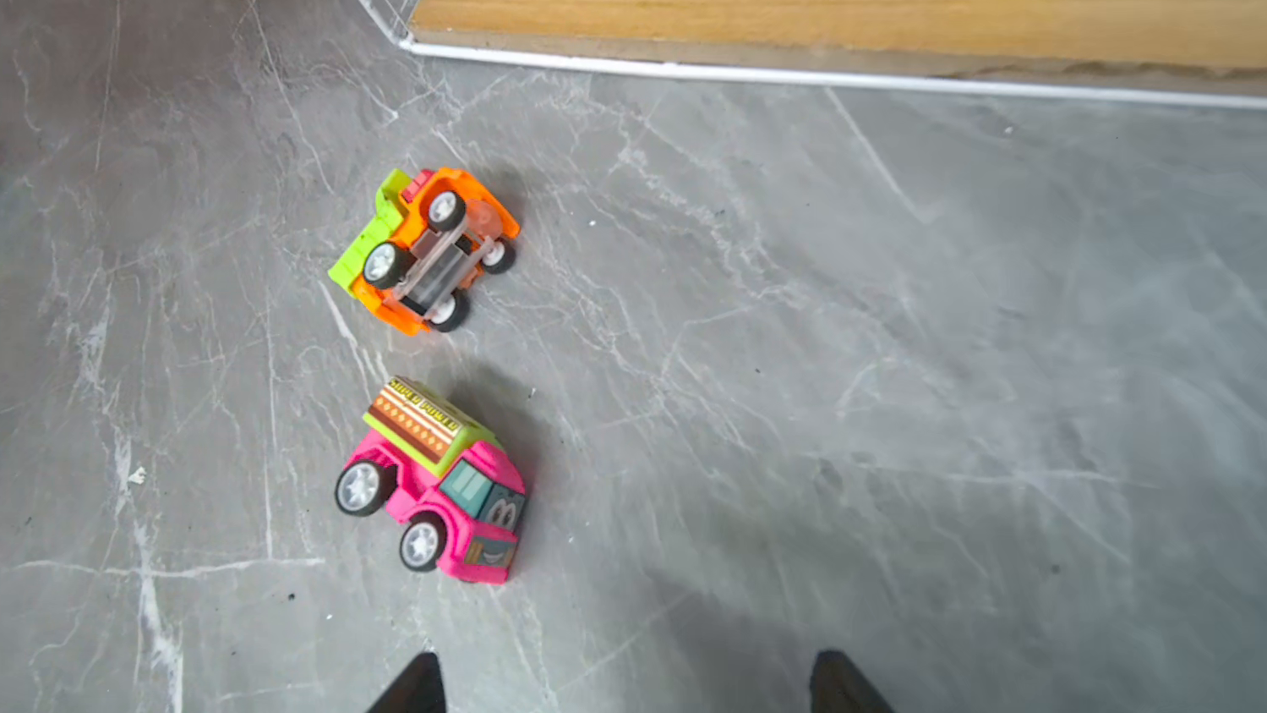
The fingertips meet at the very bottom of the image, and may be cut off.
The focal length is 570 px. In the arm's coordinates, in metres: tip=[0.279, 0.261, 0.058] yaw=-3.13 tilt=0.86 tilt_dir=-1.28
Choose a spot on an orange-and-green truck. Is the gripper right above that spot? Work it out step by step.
Orange-and-green truck: at (428, 251)
Going straight down, the gripper lands at: (679, 647)
Gap right in the image ~ -0.065 m
Gap up in the image ~ 0.097 m
Image right, in the arm's axes = (cos(yaw), sin(yaw)) = (cos(-3.13), sin(-3.13)) = (-1.000, -0.012)
Image up, in the arm's axes = (-sin(yaw), cos(yaw)) = (0.012, -1.000)
Move = gap right * image right + gap up * image up = -0.065 * (-1.000, -0.012) + 0.097 * (0.012, -1.000) = (0.066, -0.096) m
Target = tip + move = (0.279, 0.261) + (0.066, -0.096) = (0.345, 0.165) m
Distance to move = sqrt(0.066**2 + (-0.096)**2) = 0.116 m
Lined up (within 0.02 m)? 0.116 >= 0.02, so no
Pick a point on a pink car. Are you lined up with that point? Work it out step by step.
Pink car: at (440, 488)
Going straight down, the gripper lands at: (679, 647)
Gap right in the image ~ -0.051 m
Gap up in the image ~ 0.034 m
Image right, in the arm's axes = (cos(yaw), sin(yaw)) = (cos(-3.13), sin(-3.13)) = (-1.000, -0.012)
Image up, in the arm's axes = (-sin(yaw), cos(yaw)) = (0.012, -1.000)
Move = gap right * image right + gap up * image up = -0.051 * (-1.000, -0.012) + 0.034 * (0.012, -1.000) = (0.051, -0.033) m
Target = tip + move = (0.279, 0.261) + (0.051, -0.033) = (0.330, 0.228) m
Distance to move = sqrt(0.051**2 + (-0.033)**2) = 0.061 m
Lined up (within 0.02 m)? 0.061 >= 0.02, so no
